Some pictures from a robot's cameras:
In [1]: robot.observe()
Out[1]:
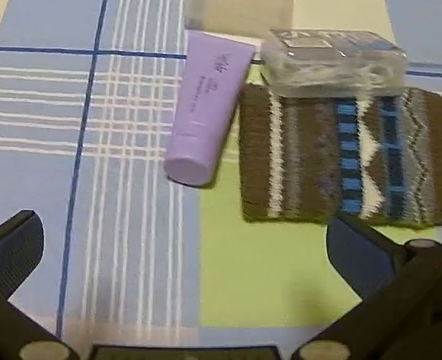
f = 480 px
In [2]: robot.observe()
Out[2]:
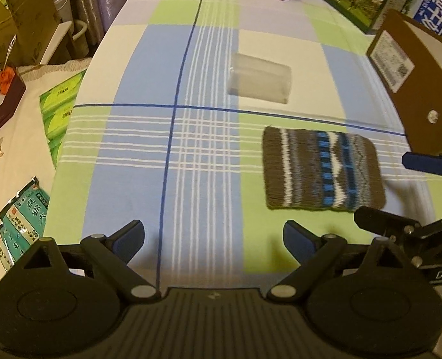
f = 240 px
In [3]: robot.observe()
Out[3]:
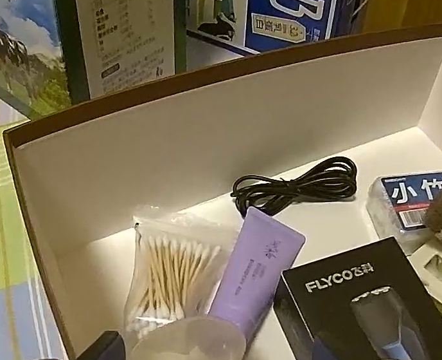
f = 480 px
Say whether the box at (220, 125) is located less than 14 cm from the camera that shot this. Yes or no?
no
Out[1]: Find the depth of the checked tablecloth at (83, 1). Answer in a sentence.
Measured from the camera, the checked tablecloth at (83, 1) is 32.0 cm away.
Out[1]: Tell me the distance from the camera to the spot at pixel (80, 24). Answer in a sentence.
The depth of the spot at pixel (80, 24) is 31.2 cm.
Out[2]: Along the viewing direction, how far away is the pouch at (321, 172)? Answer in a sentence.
From where the picture was taken, the pouch at (321, 172) is about 22.2 cm away.
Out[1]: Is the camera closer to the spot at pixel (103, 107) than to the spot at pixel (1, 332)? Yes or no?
no
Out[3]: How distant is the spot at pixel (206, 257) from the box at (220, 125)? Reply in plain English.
Straight-line distance, the box at (220, 125) to the spot at pixel (206, 257): 8.5 cm.
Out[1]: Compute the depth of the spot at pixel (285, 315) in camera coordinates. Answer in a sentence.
Seen from the camera, the spot at pixel (285, 315) lies at a depth of 25.2 cm.
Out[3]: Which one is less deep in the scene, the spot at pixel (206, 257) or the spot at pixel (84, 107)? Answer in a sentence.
Comparing the spot at pixel (206, 257) and the spot at pixel (84, 107), the smaller distance from the camera belongs to the spot at pixel (84, 107).
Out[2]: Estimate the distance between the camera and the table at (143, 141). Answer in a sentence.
In camera coordinates, the table at (143, 141) has a depth of 23.6 cm.
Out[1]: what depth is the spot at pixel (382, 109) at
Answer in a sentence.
The image puts the spot at pixel (382, 109) at a depth of 28.7 cm.
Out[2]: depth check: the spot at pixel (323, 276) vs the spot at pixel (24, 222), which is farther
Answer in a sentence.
Between the spot at pixel (323, 276) and the spot at pixel (24, 222), the greater distance from the camera belongs to the spot at pixel (24, 222).
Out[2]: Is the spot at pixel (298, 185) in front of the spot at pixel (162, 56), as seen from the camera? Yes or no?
yes
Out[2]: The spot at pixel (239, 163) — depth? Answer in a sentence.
The camera is separated from the spot at pixel (239, 163) by 23.8 cm.
